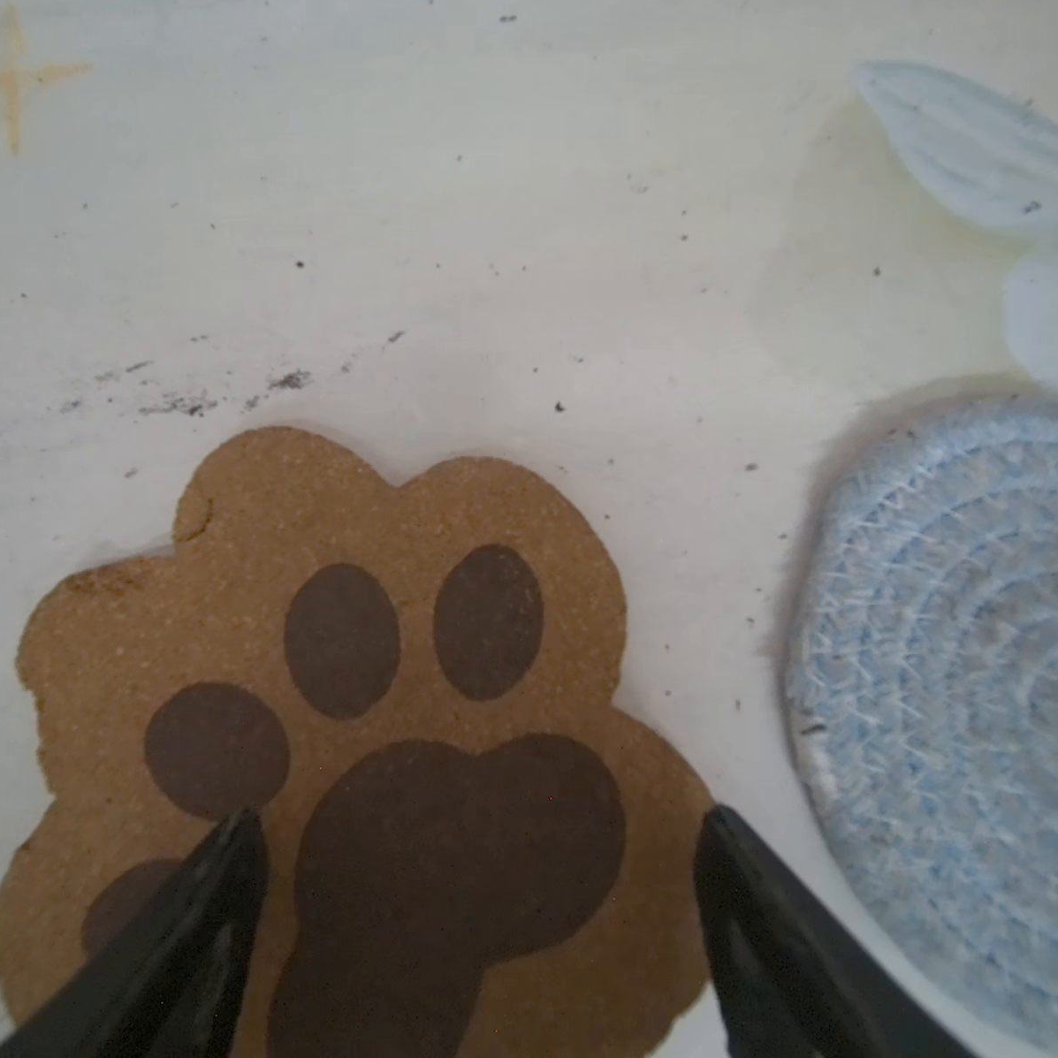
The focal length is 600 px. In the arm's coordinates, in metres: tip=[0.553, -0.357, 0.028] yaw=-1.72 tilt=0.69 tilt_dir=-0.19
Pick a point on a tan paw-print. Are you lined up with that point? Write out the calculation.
Tan paw-print: pixel (354, 641)
Where the gripper would land if lowered vertically: (475, 841)
Error right in the image ≈ -0.021 m
Error up in the image ≈ 0.031 m
Image right, in the arm's axes = (cos(yaw), sin(yaw)) = (cos(-1.72), sin(-1.72)) = (-0.149, -0.989)
Image up, in the arm's axes = (-sin(yaw), cos(yaw)) = (0.989, -0.149)
Move = error right × image right + error up × image up = -0.021 × (-0.149, -0.989) + 0.031 × (0.989, -0.149) = (0.034, 0.016) m
New position = tip + move = (0.553, -0.357) + (0.034, 0.016) = (0.587, -0.341) m
Length of the move = √(0.034² + 0.016²) = 0.038 m
Lined up (within 0.02 m)? 0.038 ≥ 0.02, so no
